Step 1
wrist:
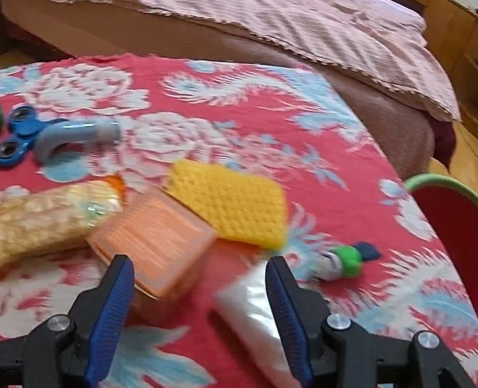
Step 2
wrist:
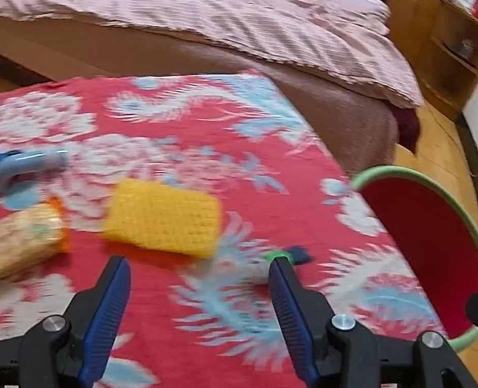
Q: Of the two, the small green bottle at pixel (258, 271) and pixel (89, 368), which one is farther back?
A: The small green bottle at pixel (258, 271).
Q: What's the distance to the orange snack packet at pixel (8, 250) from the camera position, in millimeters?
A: ~161 mm.
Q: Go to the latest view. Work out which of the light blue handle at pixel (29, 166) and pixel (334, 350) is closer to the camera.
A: Pixel (334, 350).
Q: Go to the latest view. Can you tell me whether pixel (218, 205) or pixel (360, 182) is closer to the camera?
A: Pixel (218, 205).
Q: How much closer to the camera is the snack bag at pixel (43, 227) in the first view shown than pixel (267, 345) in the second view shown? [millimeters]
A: 34 mm.
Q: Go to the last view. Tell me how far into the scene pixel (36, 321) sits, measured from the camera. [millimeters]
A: ~158 mm.
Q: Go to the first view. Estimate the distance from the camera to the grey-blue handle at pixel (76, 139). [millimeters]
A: ~210 mm.
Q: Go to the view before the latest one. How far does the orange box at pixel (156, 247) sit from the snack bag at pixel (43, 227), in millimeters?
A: ~75 mm.
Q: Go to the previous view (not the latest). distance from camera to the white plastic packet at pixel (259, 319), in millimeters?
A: ~146 mm.
